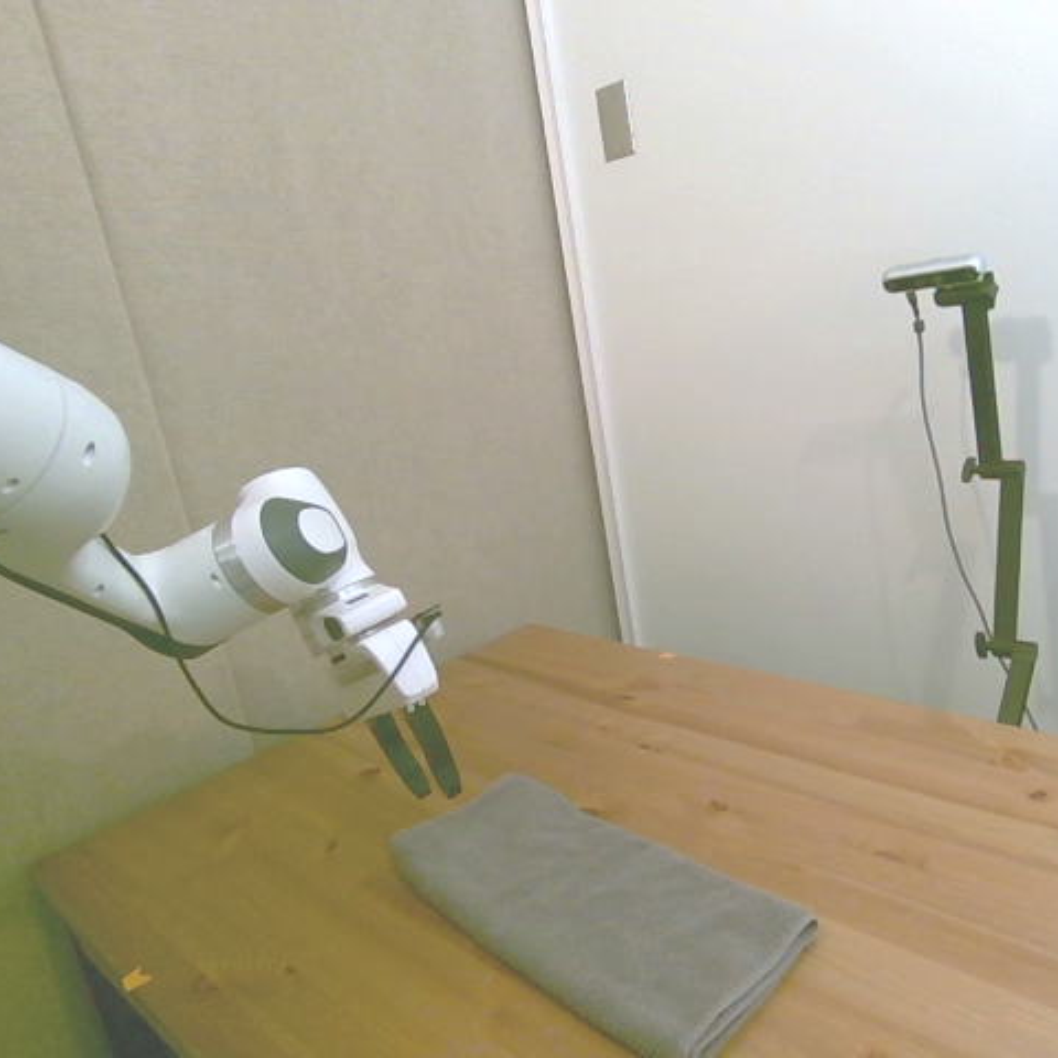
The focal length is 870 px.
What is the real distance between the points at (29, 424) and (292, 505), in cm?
25.8
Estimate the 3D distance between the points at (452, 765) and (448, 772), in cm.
0.7
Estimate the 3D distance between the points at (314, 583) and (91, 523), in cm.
21.0
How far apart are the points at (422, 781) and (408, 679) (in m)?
0.176
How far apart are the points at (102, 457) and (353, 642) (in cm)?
29.5
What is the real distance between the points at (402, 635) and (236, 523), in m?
0.169
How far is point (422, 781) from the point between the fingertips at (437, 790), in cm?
4.1
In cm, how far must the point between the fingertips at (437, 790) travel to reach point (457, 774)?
5.1
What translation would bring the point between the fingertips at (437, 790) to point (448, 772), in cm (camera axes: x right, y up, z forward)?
2.1, 2.9, -4.0
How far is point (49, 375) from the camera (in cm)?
53.4
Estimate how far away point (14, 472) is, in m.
0.505
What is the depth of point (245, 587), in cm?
73.3
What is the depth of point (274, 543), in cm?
72.8
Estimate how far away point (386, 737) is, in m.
0.895
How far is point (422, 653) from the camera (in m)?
0.796
